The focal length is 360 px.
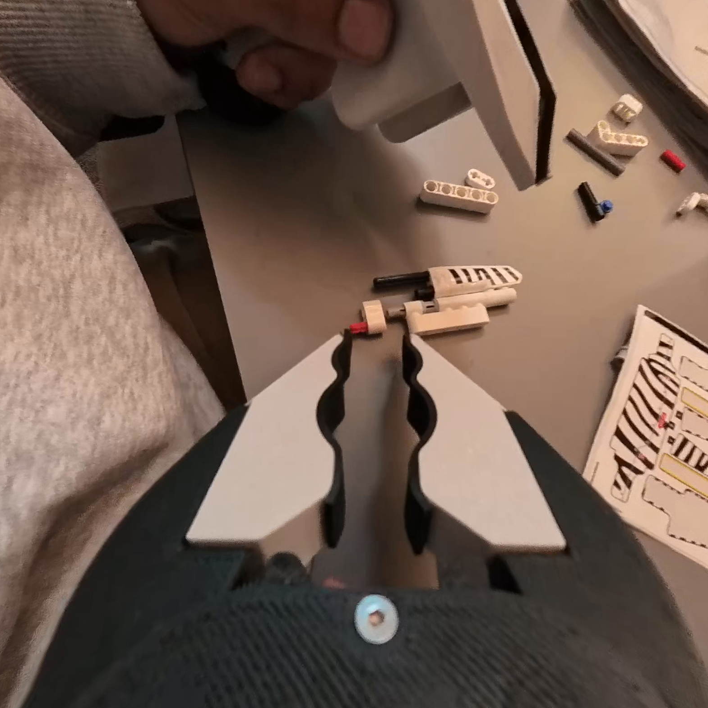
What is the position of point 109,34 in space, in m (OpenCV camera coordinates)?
(-0.090, -0.118, 0.146)

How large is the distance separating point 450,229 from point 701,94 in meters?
0.188

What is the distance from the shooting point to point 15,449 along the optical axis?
9.9 centimetres

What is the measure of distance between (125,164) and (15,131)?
0.648 meters

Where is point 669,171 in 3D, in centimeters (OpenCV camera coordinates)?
(19.5, -11.2, 21.6)

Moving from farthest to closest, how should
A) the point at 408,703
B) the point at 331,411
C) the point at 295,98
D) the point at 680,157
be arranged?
the point at 680,157, the point at 295,98, the point at 331,411, the point at 408,703

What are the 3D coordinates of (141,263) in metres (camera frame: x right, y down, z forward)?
(-0.141, -0.060, 0.257)

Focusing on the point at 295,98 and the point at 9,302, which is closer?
the point at 9,302

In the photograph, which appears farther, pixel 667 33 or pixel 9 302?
pixel 667 33

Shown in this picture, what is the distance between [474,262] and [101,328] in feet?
0.522

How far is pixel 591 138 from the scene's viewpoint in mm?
213

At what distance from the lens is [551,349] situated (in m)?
0.173

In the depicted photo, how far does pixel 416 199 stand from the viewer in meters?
0.189

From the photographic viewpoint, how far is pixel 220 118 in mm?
189

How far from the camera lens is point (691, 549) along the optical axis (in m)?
0.150

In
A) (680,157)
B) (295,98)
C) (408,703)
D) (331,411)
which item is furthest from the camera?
(680,157)

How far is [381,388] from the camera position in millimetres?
158

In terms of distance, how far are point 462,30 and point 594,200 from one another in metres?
0.141

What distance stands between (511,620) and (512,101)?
4.98 inches

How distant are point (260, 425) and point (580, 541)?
7.0 cm

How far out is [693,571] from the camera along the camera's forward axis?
148 mm

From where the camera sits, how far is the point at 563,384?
6.61 inches
